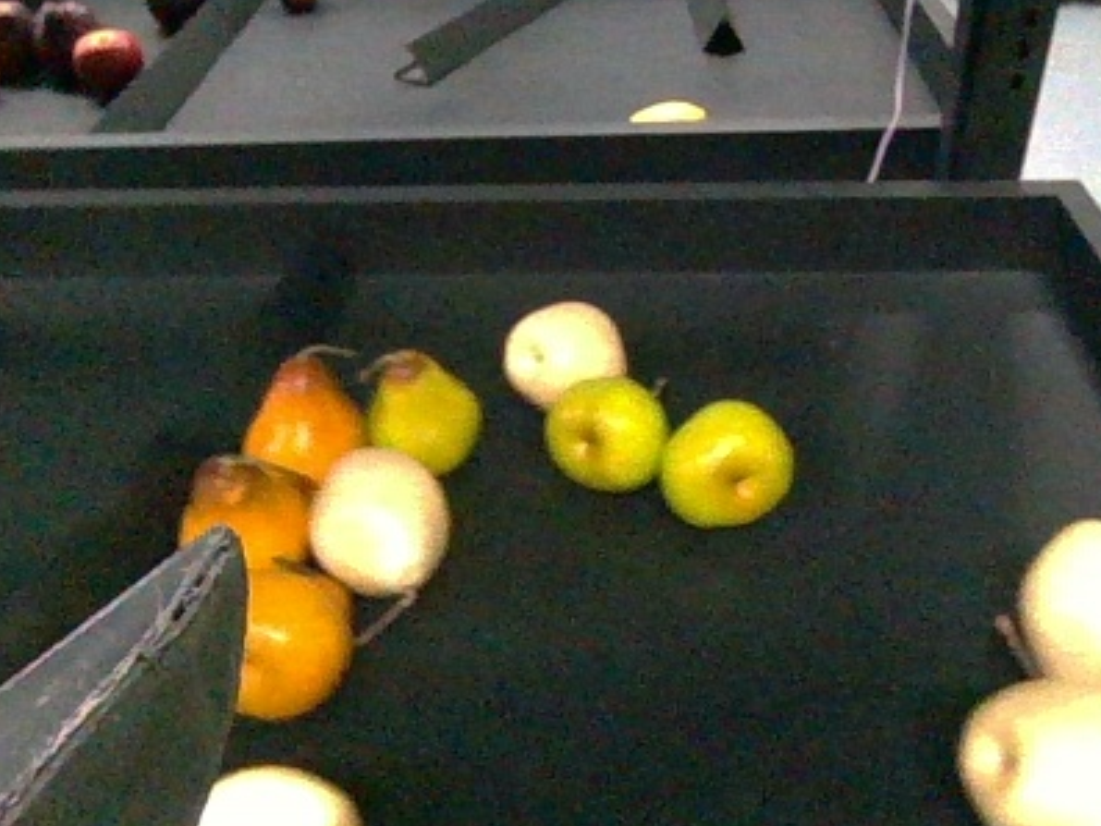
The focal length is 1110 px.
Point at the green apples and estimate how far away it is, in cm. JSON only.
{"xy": [608, 433], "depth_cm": 67.2}
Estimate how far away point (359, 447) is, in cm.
67.4
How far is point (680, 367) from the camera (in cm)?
80.5
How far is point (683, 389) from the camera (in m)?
0.783
